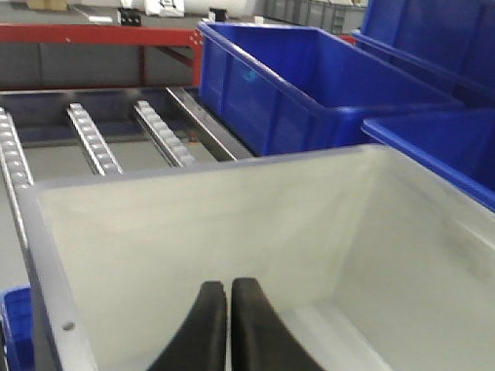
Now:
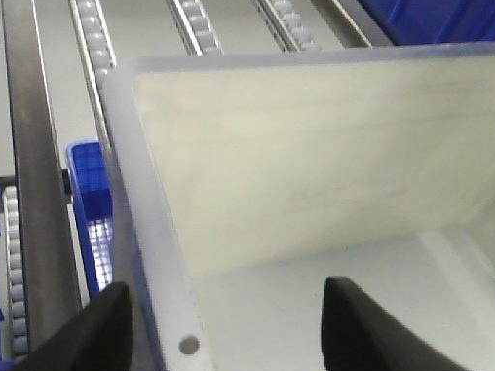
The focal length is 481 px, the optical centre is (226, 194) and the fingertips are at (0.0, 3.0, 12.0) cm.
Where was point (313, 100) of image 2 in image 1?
[169, 200]
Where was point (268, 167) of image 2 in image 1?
[148, 254]
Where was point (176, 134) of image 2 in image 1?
[74, 232]
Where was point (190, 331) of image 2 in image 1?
[69, 320]
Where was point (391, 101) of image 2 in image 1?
[224, 198]
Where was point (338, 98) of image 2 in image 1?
[187, 198]
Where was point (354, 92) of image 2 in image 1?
[197, 193]
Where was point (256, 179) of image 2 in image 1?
[141, 264]
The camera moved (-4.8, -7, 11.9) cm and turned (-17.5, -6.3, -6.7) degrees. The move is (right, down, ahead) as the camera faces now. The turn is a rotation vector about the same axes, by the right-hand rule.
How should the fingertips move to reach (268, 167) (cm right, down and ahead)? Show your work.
In image 1: (148, 254)
Lens distortion: small
Without the rotation = (148, 254) rotated by (17.5, 6.3, 6.7) degrees = (203, 100)
Disparity in y = 100 - 167 = -67 px
Pixels from centre = 100 - 194 = -94 px
Depth = (focal length * move down - pixels from centre * move ahead) / disparity = (481 * (-7) - (-94) * 11.9) / (-67) = (-3367 - (-1118.6)) / (-67) = -2248.4 / (-67) = 33.6 cm
Right of the camera = (x - centre x) * depth / focal length = (268 - 226) * 33.6 / 481 = 2.9 cm
Down from the camera = (y - centre y) * depth / focal length = (167 - 194) * 33.6 / 481 = -1.9 cm
Offset = (right, down, depth) - fingertips = (2.9, -1.9, 33.6) - (0.0, 3.0, 12.0) = (2.9, -4.9, 21.6) cm
Between the fingers? no
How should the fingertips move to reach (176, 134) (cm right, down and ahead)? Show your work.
In image 1: (74, 232)
Lens distortion: small
Without the rotation = (74, 232) rotated by (17.5, 6.3, 6.7) degrees = (133, 69)
Disparity in y = 69 - 134 = -65 px
Pixels from centre = 69 - 194 = -125 px
Depth = (focal length * move down - pixels from centre * move ahead) / disparity = (481 * (-7) - (-125) * 11.9) / (-65) = (-3367 - (-1487.5)) / (-65) = -1879.5 / (-65) = 28.9 cm
Right of the camera = (x - centre x) * depth / focal length = (176 - 226) * 28.9 / 481 = -3.0 cm
Down from the camera = (y - centre y) * depth / focal length = (134 - 194) * 28.9 / 481 = -3.6 cm
Offset = (right, down, depth) - fingertips = (-3.0, -3.6, 28.9) - (0.0, 3.0, 12.0) = (-3.0, -6.6, 16.9) cm
Between the fingers? no
